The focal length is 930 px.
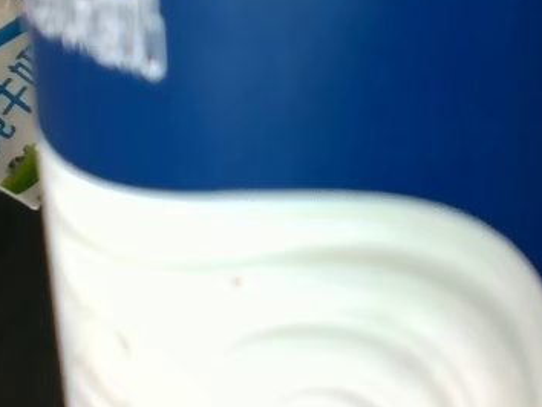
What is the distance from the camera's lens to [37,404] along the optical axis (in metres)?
0.392

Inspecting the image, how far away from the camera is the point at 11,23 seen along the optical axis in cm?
36.3

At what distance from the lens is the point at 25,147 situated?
401mm

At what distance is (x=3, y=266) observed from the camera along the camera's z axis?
419 millimetres
